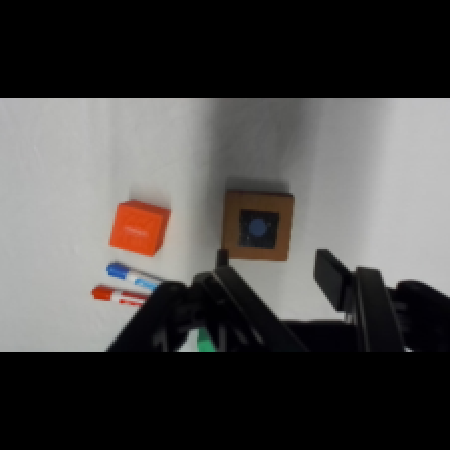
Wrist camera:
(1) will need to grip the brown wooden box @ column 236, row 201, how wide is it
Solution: Something like 8.7 centimetres.
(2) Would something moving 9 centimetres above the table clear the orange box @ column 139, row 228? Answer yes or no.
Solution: yes
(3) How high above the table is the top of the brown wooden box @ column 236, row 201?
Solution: It reaches 3.8 centimetres.
